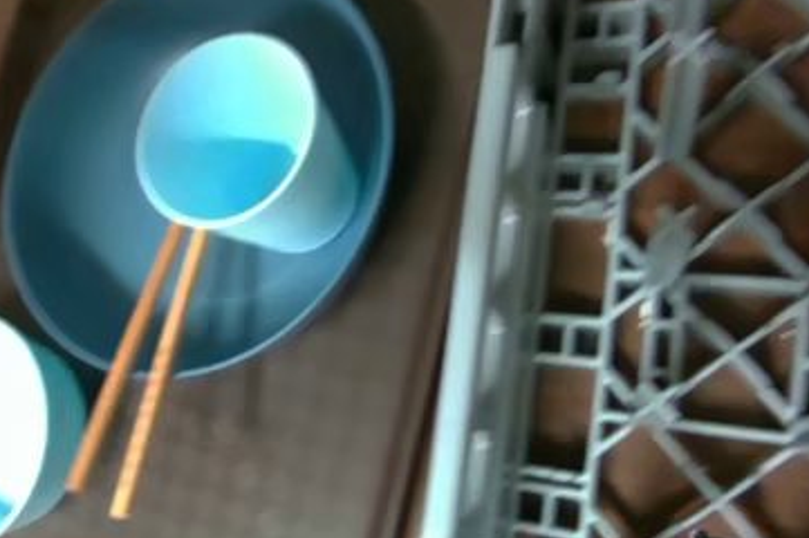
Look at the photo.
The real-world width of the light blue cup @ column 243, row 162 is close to 7.8 cm.
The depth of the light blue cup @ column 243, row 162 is 33.1 cm.
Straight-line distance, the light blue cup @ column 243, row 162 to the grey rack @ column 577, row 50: 15.0 cm.
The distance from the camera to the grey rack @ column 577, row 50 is 30.2 cm.
